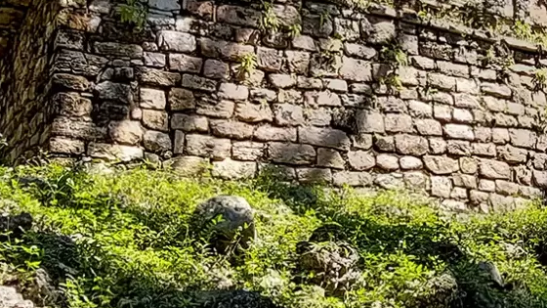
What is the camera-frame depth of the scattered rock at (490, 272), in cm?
510.2
